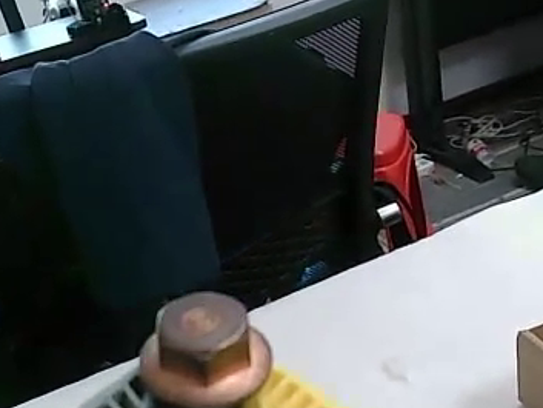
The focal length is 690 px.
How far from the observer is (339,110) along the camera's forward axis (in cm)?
93.1

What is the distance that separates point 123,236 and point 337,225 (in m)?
0.400

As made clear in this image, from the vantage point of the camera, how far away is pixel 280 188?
0.922m

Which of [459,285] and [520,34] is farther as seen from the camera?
[520,34]

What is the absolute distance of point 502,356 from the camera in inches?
20.43

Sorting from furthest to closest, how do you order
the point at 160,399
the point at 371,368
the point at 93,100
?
the point at 93,100 → the point at 371,368 → the point at 160,399

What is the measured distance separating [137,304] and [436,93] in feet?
6.303

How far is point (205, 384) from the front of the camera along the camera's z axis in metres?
0.114

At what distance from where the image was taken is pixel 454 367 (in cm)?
51.7

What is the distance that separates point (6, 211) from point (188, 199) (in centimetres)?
23.5

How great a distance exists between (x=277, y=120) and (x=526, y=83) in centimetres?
220.8

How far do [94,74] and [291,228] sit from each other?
1.308ft

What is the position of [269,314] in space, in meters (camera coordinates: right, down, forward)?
(-0.001, 0.100, 0.621)

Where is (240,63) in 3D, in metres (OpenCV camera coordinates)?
(-0.034, -0.153, 0.767)

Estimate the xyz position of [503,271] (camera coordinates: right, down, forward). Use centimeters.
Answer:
(20.3, 6.0, 61.6)

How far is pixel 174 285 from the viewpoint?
75.9 cm

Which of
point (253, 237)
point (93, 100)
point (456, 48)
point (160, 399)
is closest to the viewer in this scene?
point (160, 399)

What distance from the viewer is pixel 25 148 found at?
0.705m

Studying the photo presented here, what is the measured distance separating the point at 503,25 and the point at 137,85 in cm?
216.2

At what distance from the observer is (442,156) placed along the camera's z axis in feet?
7.972

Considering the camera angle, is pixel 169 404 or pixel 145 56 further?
pixel 145 56

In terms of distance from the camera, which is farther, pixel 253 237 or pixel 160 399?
pixel 253 237

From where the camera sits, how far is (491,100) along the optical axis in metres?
2.777
